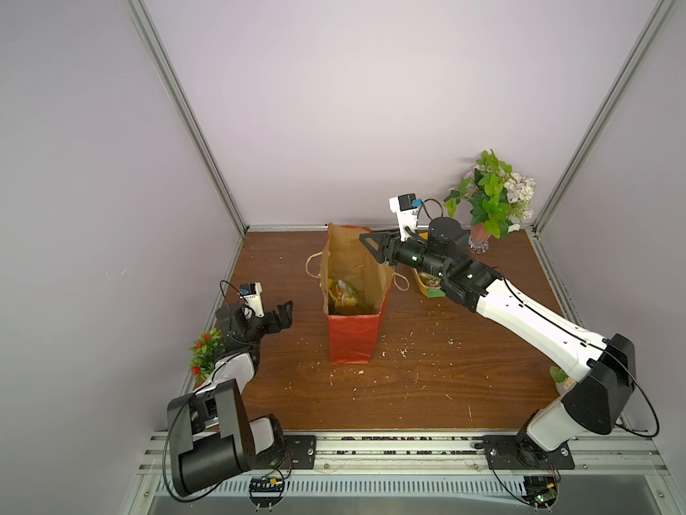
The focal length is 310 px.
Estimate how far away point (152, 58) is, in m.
0.78
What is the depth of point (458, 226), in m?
0.55
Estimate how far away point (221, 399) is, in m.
0.45
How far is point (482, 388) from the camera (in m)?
0.85
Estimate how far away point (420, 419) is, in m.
0.80
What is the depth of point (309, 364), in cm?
89.5
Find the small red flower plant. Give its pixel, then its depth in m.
(208, 347), 0.757 m
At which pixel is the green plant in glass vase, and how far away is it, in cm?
(492, 190), 88.8 cm
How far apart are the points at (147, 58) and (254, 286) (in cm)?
62.6
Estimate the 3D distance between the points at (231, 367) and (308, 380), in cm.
34.3
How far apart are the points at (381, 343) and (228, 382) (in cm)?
52.6
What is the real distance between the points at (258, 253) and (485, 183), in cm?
82.2
